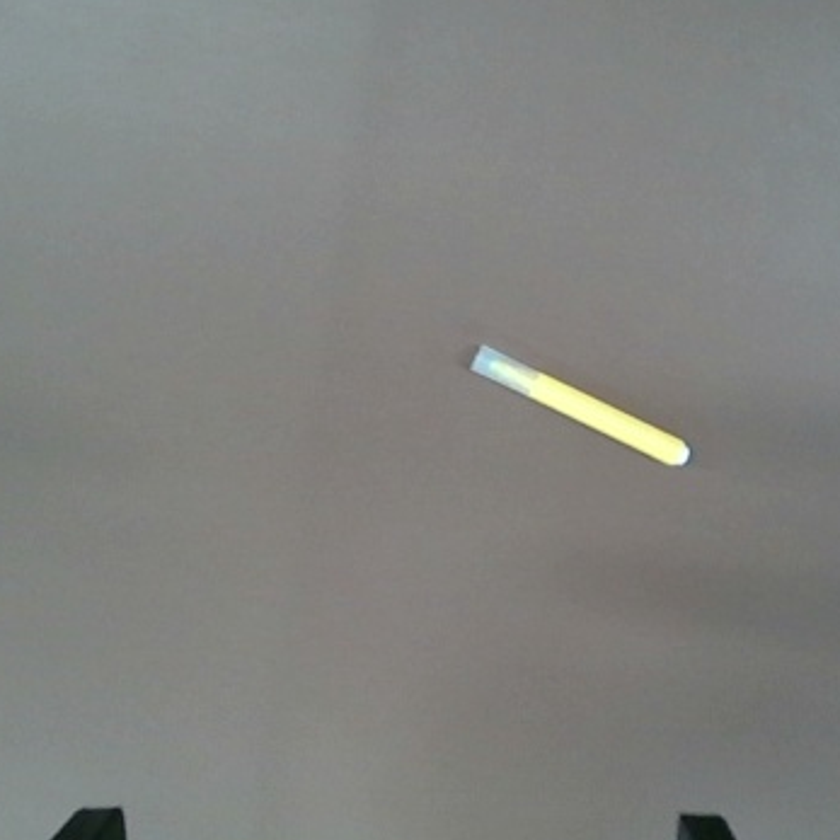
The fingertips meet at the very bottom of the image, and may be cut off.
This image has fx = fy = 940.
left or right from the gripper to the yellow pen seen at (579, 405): right
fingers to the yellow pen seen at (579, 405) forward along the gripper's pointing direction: 14.7 inches
